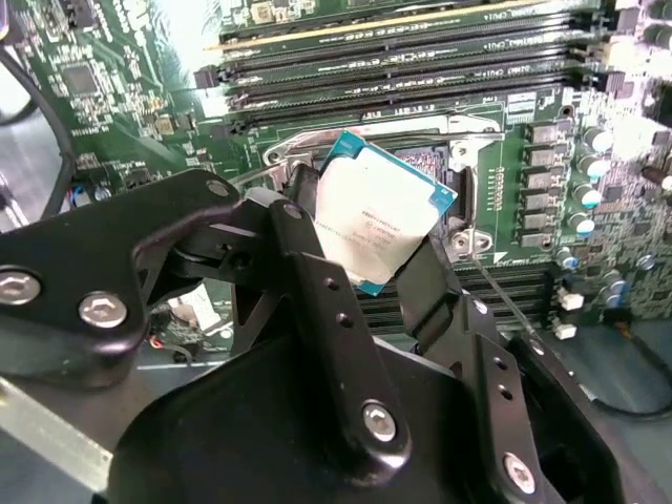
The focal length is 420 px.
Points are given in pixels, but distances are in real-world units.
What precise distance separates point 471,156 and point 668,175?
3.26 inches

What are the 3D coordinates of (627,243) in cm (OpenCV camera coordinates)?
(14.6, -0.3, 20.6)

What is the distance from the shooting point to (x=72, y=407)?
0.060 metres

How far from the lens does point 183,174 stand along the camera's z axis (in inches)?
4.12

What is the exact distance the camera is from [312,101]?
0.567 ft

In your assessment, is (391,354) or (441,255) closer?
(391,354)

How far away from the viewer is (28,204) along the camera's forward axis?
224 millimetres

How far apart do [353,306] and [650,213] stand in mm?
186

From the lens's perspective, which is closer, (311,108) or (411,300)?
(411,300)

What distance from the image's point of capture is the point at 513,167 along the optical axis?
18.7 cm

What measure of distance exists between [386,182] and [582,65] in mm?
90

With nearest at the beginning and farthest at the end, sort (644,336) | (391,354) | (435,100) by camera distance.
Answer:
(391,354) → (435,100) → (644,336)

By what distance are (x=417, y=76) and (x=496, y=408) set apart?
13.1 cm

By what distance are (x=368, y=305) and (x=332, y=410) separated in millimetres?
167

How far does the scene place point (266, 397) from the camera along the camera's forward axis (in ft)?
0.219

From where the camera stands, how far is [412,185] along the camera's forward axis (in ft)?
0.482

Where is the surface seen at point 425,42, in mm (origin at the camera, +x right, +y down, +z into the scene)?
(35, -79, 159)

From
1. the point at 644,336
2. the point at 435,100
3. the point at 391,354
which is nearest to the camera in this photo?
the point at 391,354

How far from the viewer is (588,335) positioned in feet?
0.760

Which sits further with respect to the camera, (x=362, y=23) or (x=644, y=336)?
(x=644, y=336)

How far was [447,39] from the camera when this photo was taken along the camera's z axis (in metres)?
0.159

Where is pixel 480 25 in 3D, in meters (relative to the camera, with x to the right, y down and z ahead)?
(0.055, -0.084, 0.156)

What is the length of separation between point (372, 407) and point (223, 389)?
0.077ft
